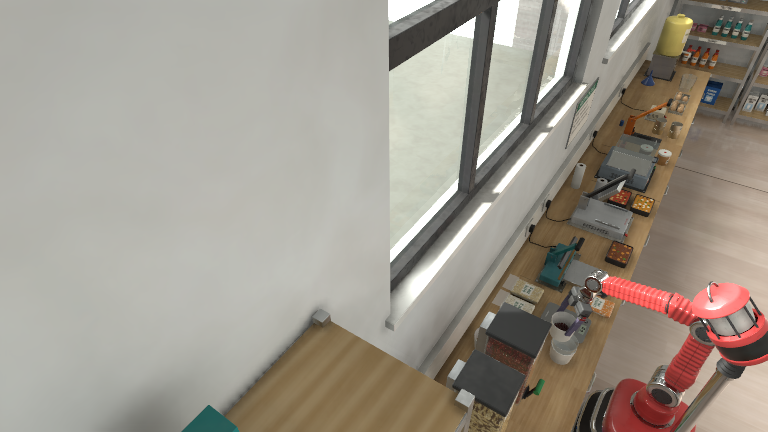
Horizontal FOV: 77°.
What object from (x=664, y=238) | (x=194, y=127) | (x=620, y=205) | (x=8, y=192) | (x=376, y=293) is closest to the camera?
(x=8, y=192)

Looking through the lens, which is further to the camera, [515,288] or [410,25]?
[515,288]

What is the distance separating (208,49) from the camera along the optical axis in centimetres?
63.9

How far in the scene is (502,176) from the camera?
2105 millimetres

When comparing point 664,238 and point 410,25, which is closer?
point 410,25

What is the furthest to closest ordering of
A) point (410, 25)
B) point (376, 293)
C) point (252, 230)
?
point (376, 293) → point (410, 25) → point (252, 230)

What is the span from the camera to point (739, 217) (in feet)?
14.18

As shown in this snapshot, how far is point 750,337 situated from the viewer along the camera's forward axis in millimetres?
1416

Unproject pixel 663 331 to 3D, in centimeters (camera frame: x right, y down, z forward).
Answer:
(195.1, 80.6, 340.3)

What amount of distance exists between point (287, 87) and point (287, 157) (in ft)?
0.41

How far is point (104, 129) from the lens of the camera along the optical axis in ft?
1.84

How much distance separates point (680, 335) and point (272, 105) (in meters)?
3.57

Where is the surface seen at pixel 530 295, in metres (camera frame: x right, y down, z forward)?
(0.757, 0.411, 2.520)

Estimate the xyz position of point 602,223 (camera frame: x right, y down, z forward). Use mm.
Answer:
(1293, 44, 2885)

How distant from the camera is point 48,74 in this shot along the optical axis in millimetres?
493

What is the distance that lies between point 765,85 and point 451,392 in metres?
5.98

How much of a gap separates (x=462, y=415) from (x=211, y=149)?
678 millimetres

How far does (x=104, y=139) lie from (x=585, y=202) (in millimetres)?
2846

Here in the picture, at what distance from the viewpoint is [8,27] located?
0.45m

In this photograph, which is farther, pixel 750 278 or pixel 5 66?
pixel 750 278

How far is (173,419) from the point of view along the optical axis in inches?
33.31

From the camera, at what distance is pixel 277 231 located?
0.90 meters

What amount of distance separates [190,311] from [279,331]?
0.28 m
